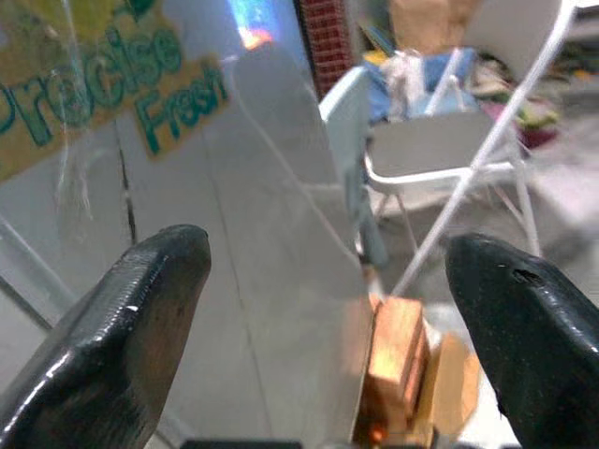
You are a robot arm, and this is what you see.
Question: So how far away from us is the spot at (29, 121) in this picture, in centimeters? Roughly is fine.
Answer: ~19 centimeters.

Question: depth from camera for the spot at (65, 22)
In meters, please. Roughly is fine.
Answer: ~0.21 meters.

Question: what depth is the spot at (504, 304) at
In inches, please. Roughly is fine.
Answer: ~3 inches.

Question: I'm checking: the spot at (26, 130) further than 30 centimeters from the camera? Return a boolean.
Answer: False

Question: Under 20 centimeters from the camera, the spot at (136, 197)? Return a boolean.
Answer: False

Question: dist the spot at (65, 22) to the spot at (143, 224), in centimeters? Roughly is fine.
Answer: ~13 centimeters.

